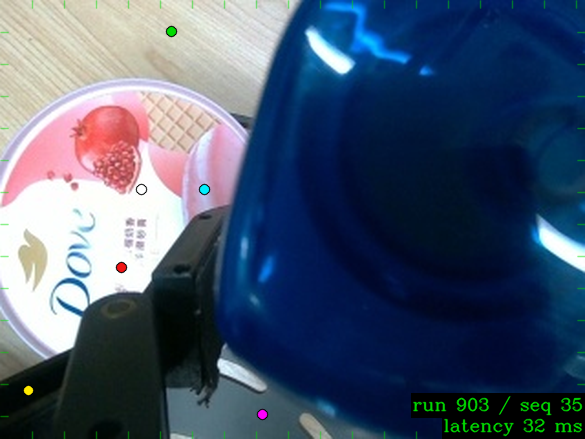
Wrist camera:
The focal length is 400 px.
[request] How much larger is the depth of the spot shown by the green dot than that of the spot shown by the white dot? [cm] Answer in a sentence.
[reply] The range offset of the spot shown by the green dot beyond the spot shown by the white dot is 7.8 centimeters.
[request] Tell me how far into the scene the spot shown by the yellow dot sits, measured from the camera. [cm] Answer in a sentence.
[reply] The camera is separated from the spot shown by the yellow dot by 6.2 centimeters.
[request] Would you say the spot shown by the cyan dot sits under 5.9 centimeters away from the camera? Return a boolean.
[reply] False
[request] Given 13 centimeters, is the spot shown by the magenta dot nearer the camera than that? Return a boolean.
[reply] False
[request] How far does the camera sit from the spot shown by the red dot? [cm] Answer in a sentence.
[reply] The spot shown by the red dot is at a depth of 12.4 centimeters.
